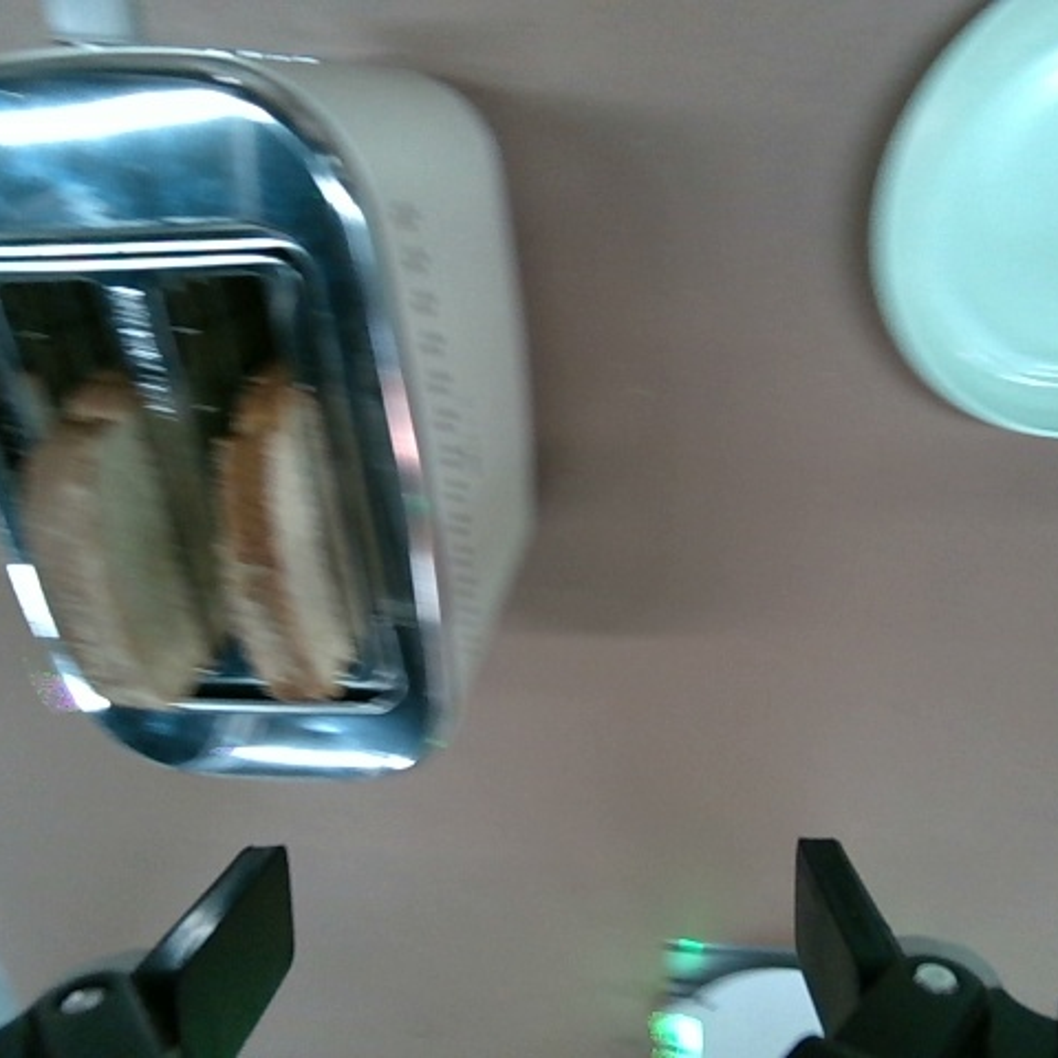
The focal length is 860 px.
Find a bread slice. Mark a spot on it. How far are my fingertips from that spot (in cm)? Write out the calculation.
Where the fingertips would meet: pixel (548, 861), depth ≈ 16.4 cm
Bread slice: pixel (289, 585), depth ≈ 24.5 cm
Forward = object depth - fingertip depth = 24.5 - 16.4 = 8.1 cm
Right of the fingertips ≈ -7.9 cm
Down from the fingertips ≈ -4.9 cm
Distance = √(forward² + right² + down²) = √(8.1² + (-7.9)² + (-4.9)²) = 12.3 cm
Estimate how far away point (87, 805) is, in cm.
62.2
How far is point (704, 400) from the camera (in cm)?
43.2
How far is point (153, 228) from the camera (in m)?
0.23
